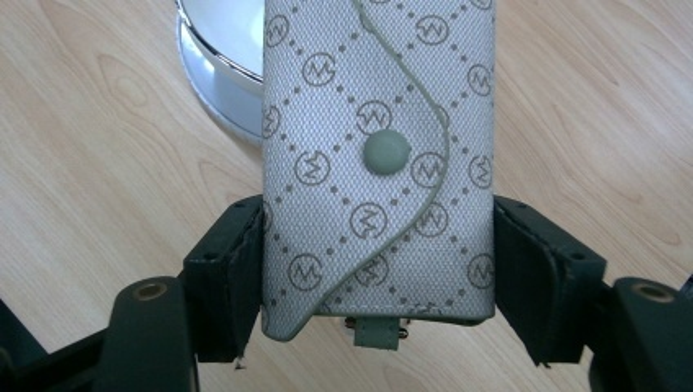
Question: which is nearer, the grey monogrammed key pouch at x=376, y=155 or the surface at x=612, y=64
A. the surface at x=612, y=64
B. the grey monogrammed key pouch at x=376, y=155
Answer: B. the grey monogrammed key pouch at x=376, y=155

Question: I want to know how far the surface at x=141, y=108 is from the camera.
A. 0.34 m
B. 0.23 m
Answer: B. 0.23 m

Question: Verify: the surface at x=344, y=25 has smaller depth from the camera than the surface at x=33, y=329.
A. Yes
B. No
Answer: A. Yes

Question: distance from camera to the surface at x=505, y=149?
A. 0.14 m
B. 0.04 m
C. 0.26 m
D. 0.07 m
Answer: C. 0.26 m

